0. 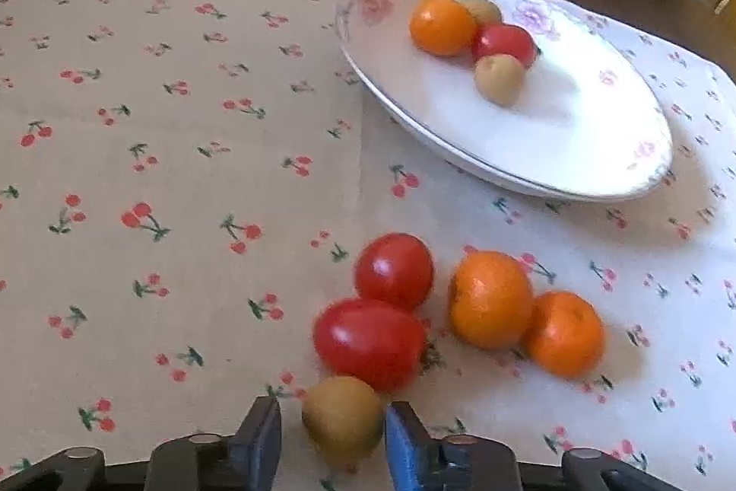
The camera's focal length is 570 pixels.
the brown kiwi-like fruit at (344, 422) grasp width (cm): 2.4
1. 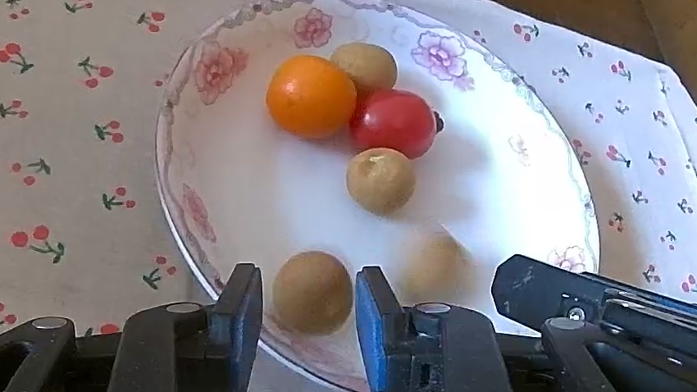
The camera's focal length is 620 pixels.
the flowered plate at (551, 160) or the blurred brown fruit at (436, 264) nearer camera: blurred brown fruit
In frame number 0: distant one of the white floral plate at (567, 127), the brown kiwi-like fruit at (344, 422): white floral plate
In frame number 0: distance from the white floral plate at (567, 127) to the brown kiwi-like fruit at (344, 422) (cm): 21.8
